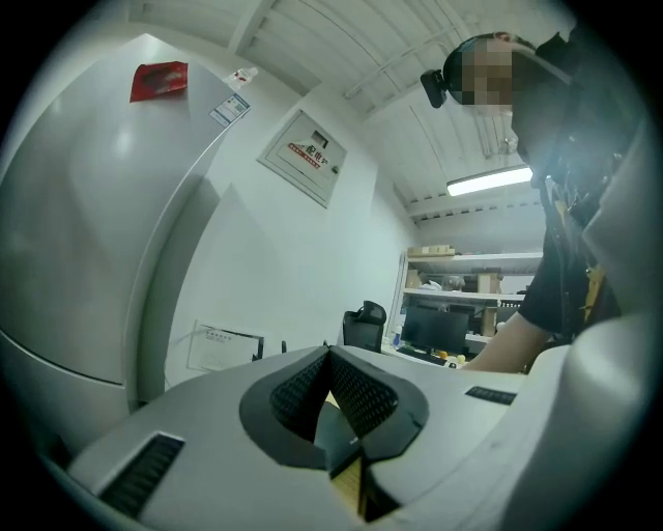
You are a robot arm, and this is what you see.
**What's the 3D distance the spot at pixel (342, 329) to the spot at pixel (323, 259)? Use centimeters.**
Approximately 49.4 centimeters

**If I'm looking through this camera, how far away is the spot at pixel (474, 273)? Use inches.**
Approximately 64.4 inches

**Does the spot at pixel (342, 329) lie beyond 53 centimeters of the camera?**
Yes

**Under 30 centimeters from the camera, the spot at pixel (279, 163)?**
No

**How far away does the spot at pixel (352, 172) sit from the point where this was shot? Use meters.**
Approximately 1.081 meters

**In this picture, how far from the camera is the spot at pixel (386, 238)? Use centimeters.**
Approximately 179.5 centimeters

